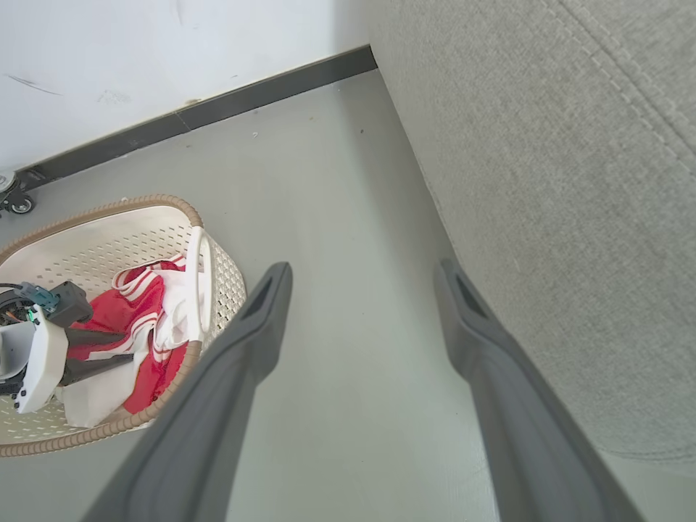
The distance from the camera to point (643, 452) is 17.2 centimetres.
From the lens, point (267, 227) is about 52.7 centimetres away.
Point (128, 390) has a depth from the camera of 40.0 centimetres.
The z-distance from the camera to point (234, 376) is 7.1 centimetres.
